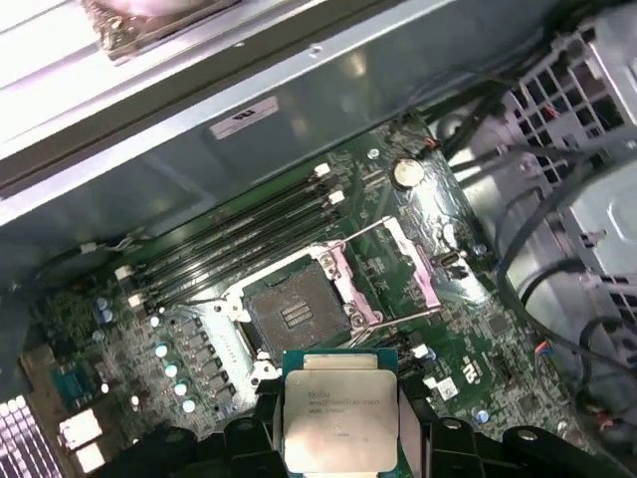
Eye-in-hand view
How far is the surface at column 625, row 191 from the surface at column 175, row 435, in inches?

9.0 in.

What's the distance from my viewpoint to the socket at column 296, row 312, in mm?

272 mm.

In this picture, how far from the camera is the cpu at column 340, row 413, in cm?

14.4 cm.

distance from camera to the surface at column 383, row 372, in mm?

146 mm.

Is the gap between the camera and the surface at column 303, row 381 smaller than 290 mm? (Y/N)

Y.

